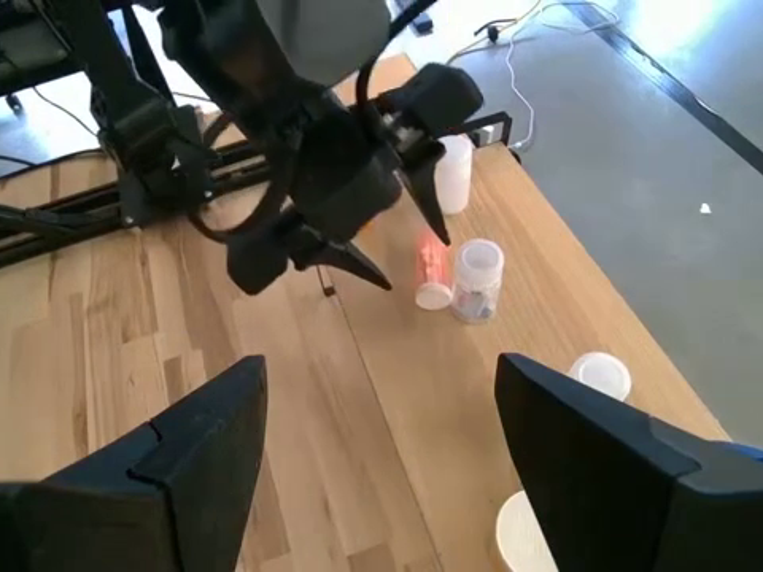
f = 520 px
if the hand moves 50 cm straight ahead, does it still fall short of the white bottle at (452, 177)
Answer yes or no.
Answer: No
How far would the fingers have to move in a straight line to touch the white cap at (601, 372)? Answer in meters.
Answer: The separation between the fingertips and the white cap at (601, 372) measures 0.23 m.
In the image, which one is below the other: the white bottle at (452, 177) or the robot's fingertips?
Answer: In the image, the robot's fingertips are below the white bottle at (452, 177).
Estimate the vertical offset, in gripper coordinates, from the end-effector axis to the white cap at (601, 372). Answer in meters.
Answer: In the gripper's own frame, the vertical correction needed to align with the white cap at (601, 372) is 0.09 m down.
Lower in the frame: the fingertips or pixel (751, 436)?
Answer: Pixel (751, 436) is lower in the frame.
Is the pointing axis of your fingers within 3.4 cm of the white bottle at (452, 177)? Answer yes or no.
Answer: No
